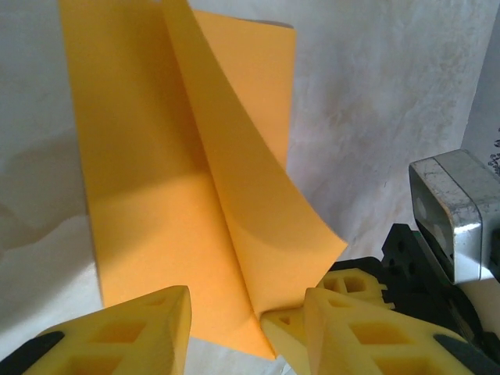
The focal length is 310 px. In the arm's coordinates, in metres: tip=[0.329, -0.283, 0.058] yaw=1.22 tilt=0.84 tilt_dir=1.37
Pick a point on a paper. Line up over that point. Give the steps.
Paper: pixel (195, 207)
Where the gripper would land: (168, 253)
Gap right in the image ≈ 0.014 m
Gap up in the image ≈ 0.015 m
Image right, in the arm's axes = (cos(yaw), sin(yaw)) = (cos(1.22), sin(1.22)) = (0.344, 0.939)
Image up, in the arm's axes = (-sin(yaw), cos(yaw)) = (-0.939, 0.344)
Move = gap right × image right + gap up × image up = 0.014 × (0.344, 0.939) + 0.015 × (-0.939, 0.344) = (-0.009, 0.018) m
Target = tip + move = (0.329, -0.283) + (-0.009, 0.018) = (0.320, -0.265) m
Length of the move = √((-0.009)² + 0.018²) = 0.02012 m
Lined up before moving (within 0.02 m)? 0.02012 ≥ 0.02, so no
